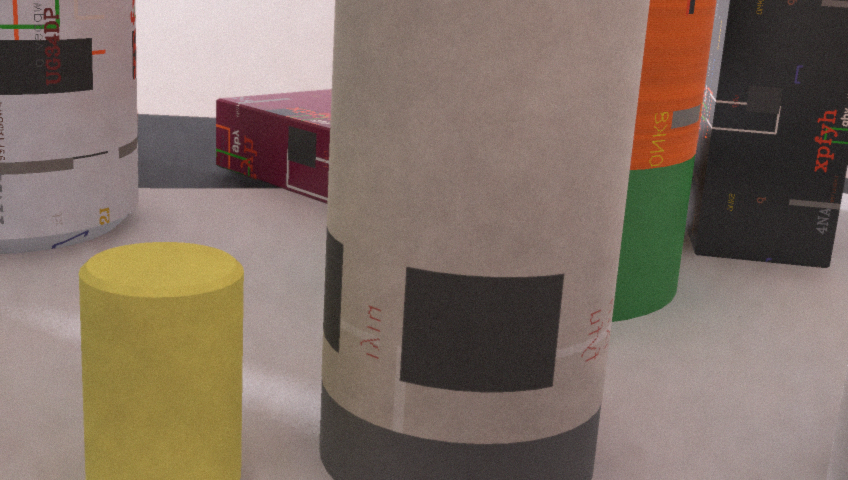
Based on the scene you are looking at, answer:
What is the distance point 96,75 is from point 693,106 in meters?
0.16

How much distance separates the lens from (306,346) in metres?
0.25

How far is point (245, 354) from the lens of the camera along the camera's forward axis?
0.24 meters

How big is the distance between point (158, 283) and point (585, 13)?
7.6cm

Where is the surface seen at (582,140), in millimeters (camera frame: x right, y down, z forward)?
(24, -15, 163)

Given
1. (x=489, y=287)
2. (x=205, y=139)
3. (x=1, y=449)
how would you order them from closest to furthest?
(x=489, y=287) → (x=1, y=449) → (x=205, y=139)

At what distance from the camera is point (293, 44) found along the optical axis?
301.7 cm

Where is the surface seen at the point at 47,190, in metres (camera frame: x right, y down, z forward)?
(-0.103, -0.014, 0.292)

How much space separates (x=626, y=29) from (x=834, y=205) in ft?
0.62

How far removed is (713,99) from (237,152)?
0.17m

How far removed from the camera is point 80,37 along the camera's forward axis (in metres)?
0.29

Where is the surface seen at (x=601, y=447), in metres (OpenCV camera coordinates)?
(0.034, 0.040, 0.207)

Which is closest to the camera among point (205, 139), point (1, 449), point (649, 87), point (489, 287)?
point (489, 287)

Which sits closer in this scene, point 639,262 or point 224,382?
point 224,382

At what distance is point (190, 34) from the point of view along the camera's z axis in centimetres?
303.4

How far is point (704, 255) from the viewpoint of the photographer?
13.23 inches

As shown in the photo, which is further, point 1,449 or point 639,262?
point 639,262

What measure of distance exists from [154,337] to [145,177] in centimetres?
24.4

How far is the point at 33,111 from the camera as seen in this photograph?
11.17 inches

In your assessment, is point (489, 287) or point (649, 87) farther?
point (649, 87)

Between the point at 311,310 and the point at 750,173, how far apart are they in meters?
0.14

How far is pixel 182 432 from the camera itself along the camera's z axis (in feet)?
0.55

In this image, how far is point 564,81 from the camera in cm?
15.8
